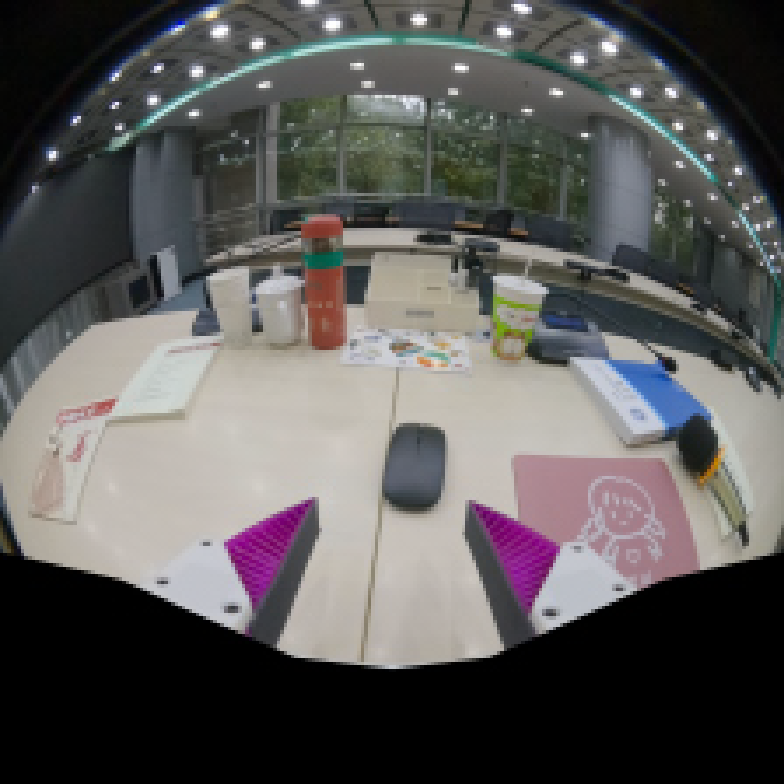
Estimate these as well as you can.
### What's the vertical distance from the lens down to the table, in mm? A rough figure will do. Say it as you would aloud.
Two hundred forty-nine millimetres

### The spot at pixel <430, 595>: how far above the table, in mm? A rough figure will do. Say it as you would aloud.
Zero millimetres

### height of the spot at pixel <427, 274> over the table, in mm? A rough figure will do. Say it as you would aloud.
Ninety-one millimetres

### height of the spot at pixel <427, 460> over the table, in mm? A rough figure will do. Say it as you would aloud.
Twenty-three millimetres

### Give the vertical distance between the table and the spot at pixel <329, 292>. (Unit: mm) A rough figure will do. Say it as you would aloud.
One hundred one millimetres

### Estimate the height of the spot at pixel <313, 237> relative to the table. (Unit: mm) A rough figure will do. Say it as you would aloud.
One hundred ninety-two millimetres

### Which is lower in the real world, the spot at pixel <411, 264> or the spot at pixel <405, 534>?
The spot at pixel <405, 534>

